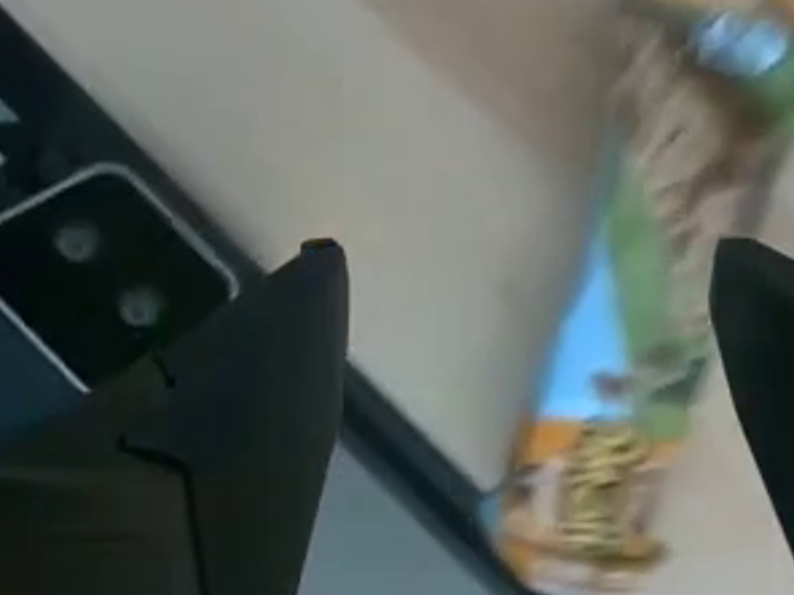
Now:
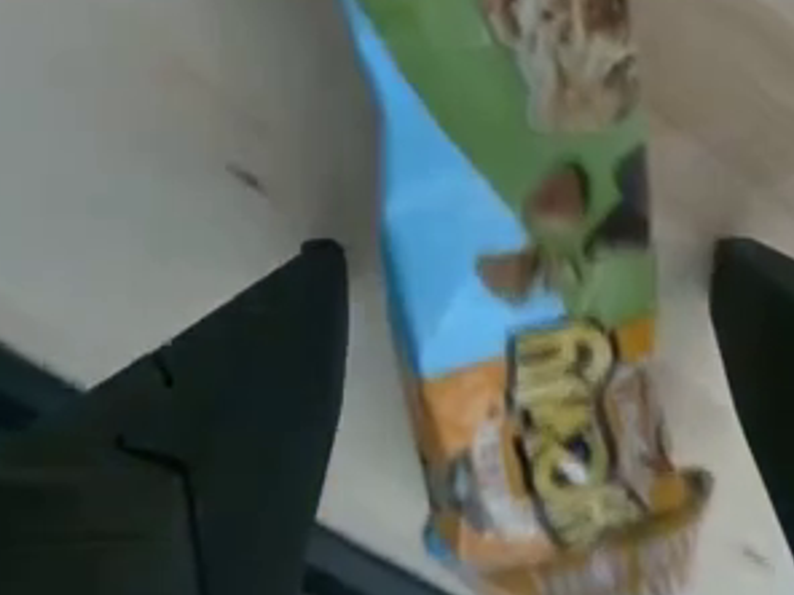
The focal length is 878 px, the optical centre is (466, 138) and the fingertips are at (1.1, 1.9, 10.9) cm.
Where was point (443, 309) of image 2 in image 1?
[564, 386]
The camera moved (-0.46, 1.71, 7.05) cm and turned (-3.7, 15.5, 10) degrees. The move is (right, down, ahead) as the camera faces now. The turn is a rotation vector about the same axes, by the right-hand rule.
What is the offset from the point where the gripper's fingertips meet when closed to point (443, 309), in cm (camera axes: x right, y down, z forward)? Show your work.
Match in image 1: (564, 386)
Lens distortion: too large to triangulate
Depth ≈ 9.1 cm
Right of the camera = (x - centre x) × depth / focal length = (443 - 466) × 9.1 / 878 = -0.2 cm
Down from the camera = (y - centre y) × depth / focal length = (309 - 138) × 9.1 / 878 = 1.8 cm
From the fingertips = (right, down, depth) - fingertips = (-0.2, 1.8, 9.1) - (1.1, 1.9, 10.9) = (-1.3, -0.1, -1.8) cm
Between the fingers? yes
